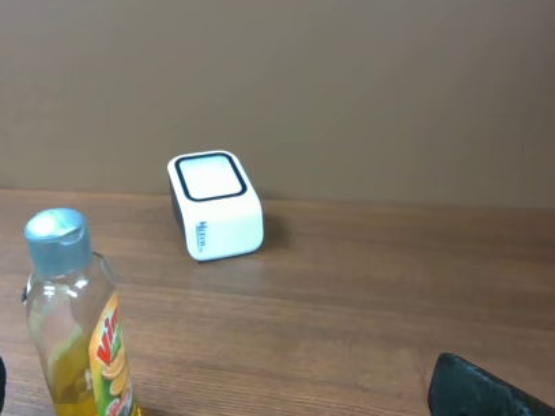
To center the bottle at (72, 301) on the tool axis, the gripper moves 75 mm left and 64 mm down.
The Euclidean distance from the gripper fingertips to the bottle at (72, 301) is 151 mm.
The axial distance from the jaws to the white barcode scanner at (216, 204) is 371 mm.
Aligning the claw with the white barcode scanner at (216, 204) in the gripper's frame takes 3 mm left and 121 mm down.
